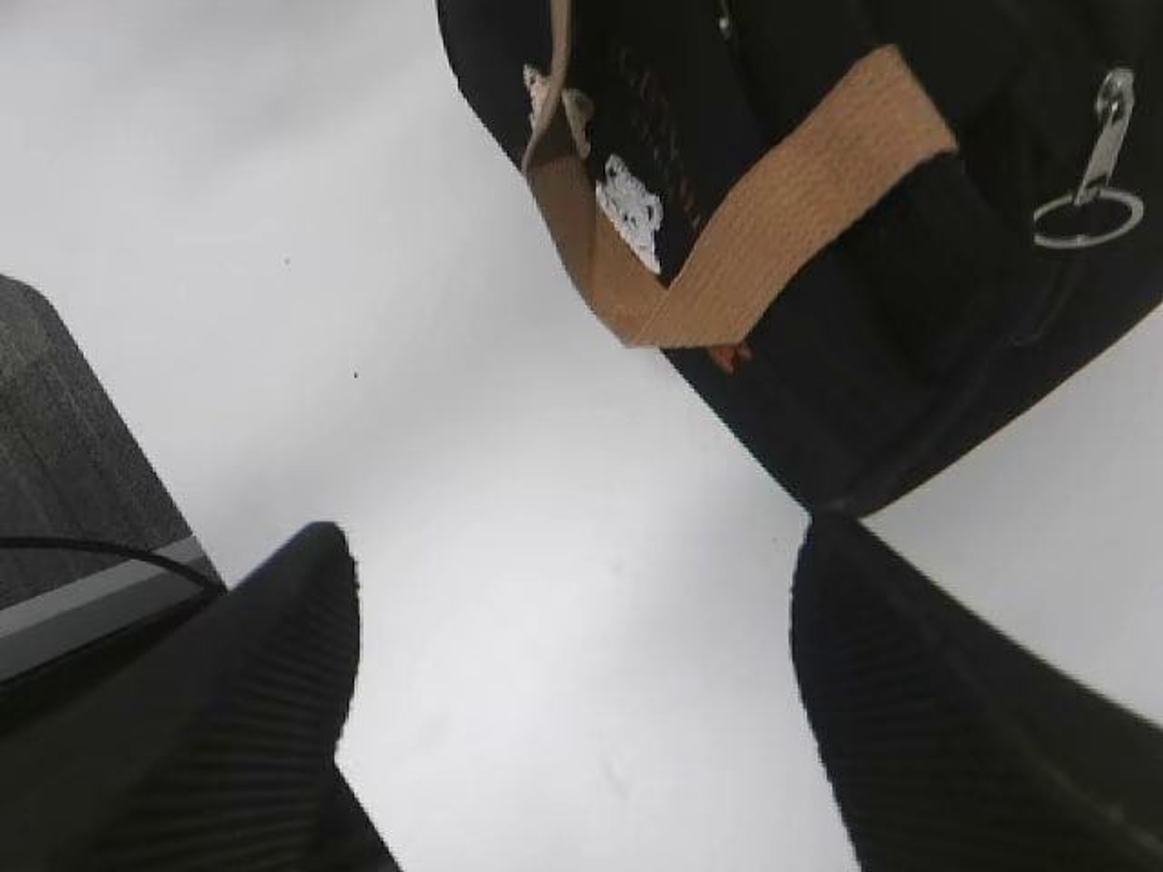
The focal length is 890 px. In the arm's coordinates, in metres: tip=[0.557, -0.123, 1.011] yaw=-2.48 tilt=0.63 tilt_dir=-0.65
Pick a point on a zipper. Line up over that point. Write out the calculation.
Zipper: pixel (1091, 180)
Where the gripper would land: (679, 574)
Error right in the picture ~ 0.103 m
Error up in the picture ~ 0.087 m
Picture right, in the arm's axes = (cos(yaw), sin(yaw)) = (cos(-2.48), sin(-2.48)) = (-0.789, -0.614)
Picture up, in the arm's axes = (-sin(yaw), cos(yaw)) = (0.614, -0.789)
Move = error right * picture right + error up * picture up = 0.103 * (-0.789, -0.614) + 0.087 * (0.614, -0.789) = (-0.028, -0.132) m
New position = tip + move = (0.557, -0.123) + (-0.028, -0.132) = (0.529, -0.255) m
Distance to move = sqrt((-0.028)**2 + (-0.132)**2) = 0.135 m
Lined up to begin with (within 0.02 m)? 0.135 >= 0.02, so no
